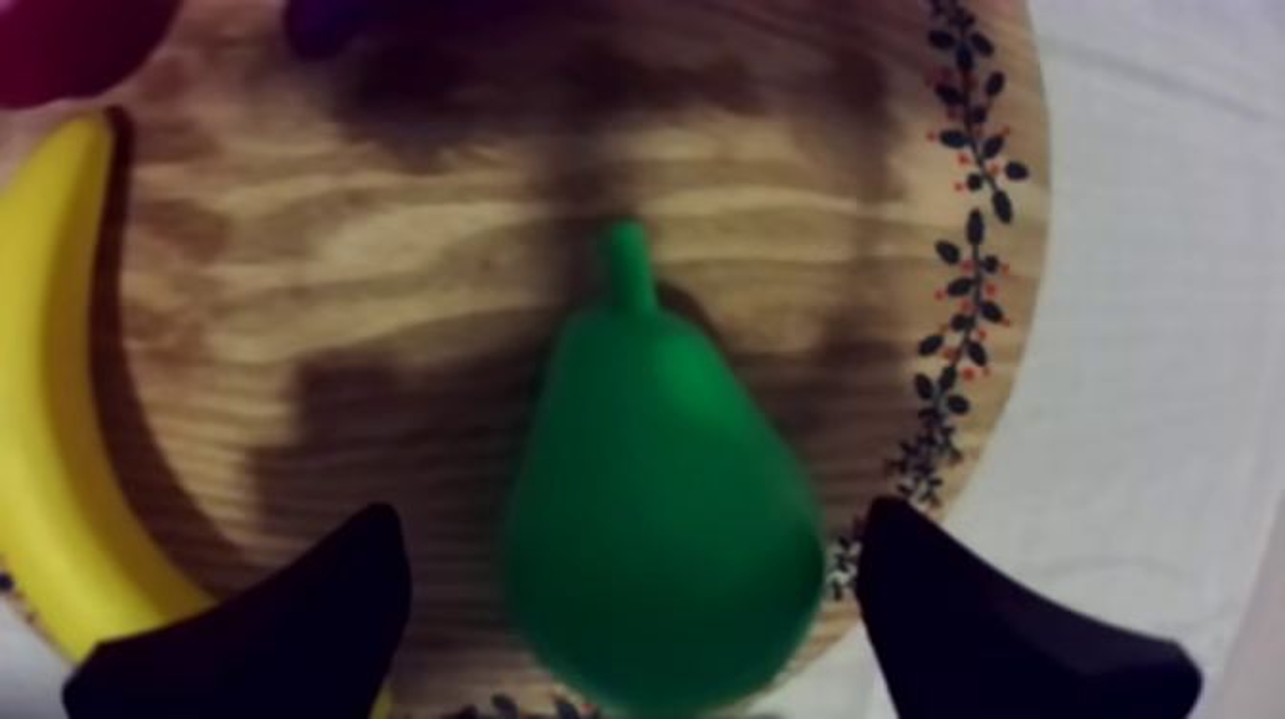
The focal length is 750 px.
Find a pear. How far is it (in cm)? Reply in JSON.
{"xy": [662, 519], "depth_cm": 11.5}
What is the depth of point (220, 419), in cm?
14.3
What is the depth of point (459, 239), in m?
0.147
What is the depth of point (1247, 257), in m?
0.202
